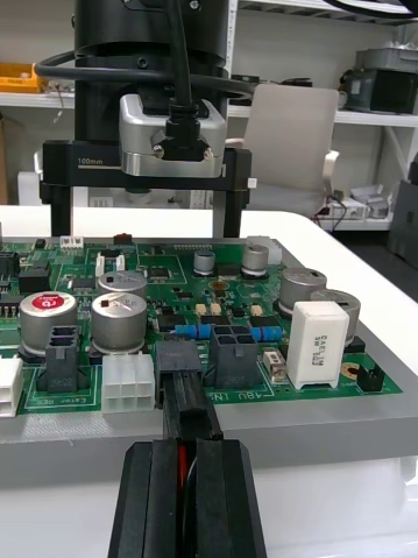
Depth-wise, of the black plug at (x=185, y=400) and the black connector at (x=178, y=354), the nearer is the black plug.
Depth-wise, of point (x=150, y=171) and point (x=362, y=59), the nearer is point (x=150, y=171).
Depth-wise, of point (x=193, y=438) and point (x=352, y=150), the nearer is point (x=193, y=438).
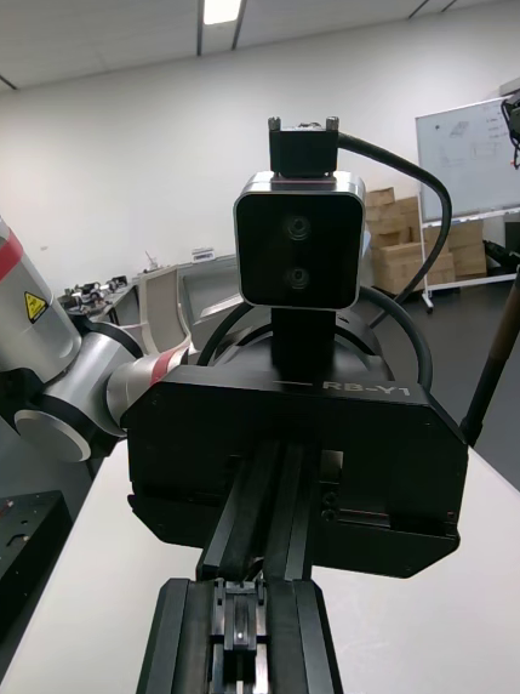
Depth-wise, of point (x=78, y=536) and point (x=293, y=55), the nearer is point (x=78, y=536).
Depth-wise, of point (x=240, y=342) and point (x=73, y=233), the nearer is point (x=240, y=342).
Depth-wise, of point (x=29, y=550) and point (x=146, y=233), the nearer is point (x=29, y=550).
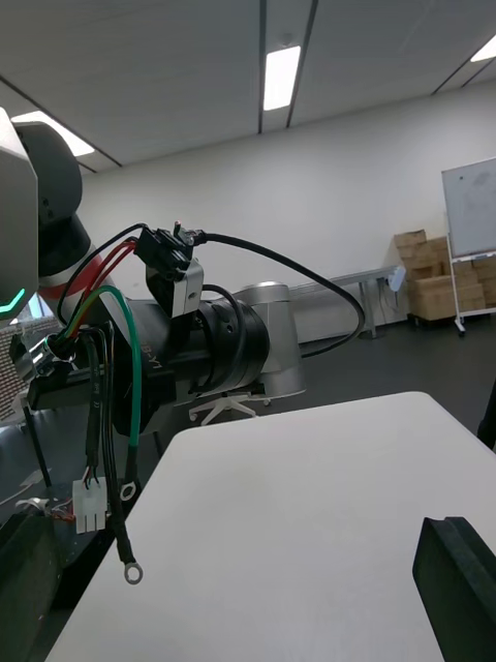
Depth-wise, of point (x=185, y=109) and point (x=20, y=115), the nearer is point (x=20, y=115).
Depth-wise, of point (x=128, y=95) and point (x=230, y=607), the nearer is point (x=230, y=607).
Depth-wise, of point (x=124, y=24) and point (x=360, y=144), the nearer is point (x=124, y=24).
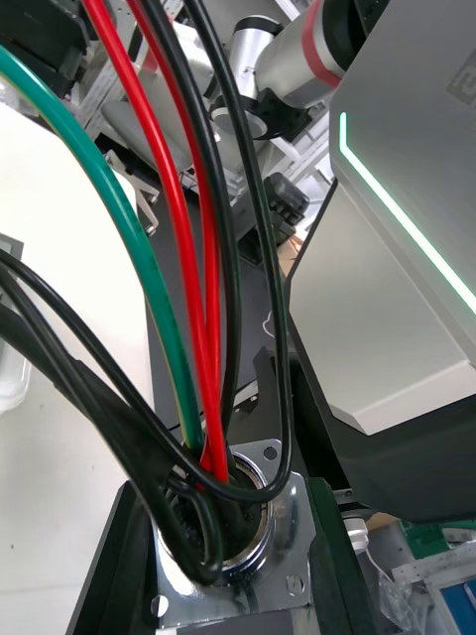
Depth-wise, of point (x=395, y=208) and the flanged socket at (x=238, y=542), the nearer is the flanged socket at (x=238, y=542).
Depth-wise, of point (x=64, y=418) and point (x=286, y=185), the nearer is point (x=64, y=418).
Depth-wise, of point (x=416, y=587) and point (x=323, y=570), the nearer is point (x=323, y=570).
